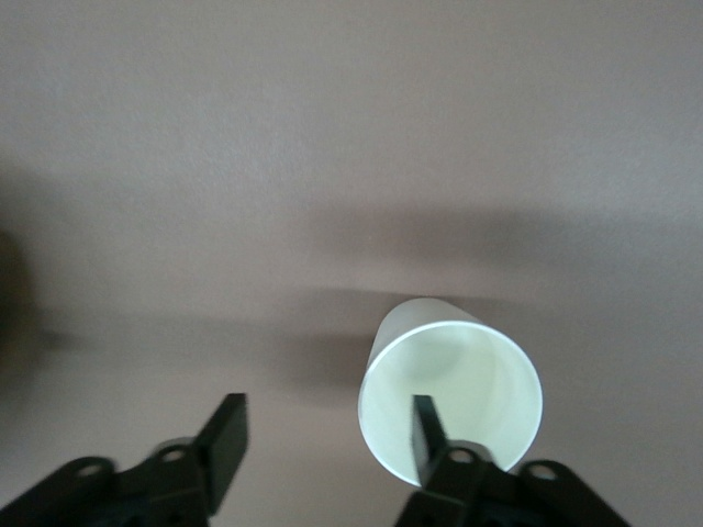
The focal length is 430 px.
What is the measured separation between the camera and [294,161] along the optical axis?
24.1 centimetres

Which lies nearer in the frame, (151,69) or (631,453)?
(151,69)

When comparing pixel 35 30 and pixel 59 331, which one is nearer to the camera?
pixel 35 30

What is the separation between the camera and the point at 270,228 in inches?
9.78

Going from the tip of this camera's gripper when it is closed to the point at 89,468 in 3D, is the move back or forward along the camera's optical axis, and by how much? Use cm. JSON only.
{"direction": "back", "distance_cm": 5.7}

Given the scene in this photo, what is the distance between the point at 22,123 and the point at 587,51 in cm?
31.7

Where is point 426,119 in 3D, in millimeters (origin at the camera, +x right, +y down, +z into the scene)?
(40, -83, 236)

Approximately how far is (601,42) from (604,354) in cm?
17.9

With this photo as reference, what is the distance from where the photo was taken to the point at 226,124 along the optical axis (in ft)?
0.781

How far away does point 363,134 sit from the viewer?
23.8 cm

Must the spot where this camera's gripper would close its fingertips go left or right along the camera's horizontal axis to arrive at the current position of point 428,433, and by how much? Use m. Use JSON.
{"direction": "right", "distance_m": 0.033}

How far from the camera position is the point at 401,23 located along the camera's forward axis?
8.96 inches

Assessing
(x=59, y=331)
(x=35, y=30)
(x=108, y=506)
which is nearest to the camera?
(x=108, y=506)

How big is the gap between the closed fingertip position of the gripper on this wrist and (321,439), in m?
0.118

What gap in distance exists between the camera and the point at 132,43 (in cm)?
23.1

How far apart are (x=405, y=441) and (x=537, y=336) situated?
11.3 centimetres

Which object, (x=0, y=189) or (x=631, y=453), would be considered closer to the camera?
(x=0, y=189)

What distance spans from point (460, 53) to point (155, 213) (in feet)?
0.638

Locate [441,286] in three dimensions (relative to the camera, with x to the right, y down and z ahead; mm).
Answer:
(51, 10, 253)

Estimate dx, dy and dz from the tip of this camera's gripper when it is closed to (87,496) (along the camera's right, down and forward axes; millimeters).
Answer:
(-52, -9, -66)

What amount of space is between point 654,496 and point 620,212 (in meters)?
0.189

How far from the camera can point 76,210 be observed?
0.814 ft

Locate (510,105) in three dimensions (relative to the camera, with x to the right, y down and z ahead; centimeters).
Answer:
(8.6, -9.0, 23.4)

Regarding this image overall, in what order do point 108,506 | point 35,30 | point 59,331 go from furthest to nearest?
1. point 59,331
2. point 35,30
3. point 108,506

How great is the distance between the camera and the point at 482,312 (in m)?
0.255

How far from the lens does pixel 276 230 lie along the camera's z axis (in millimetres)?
248
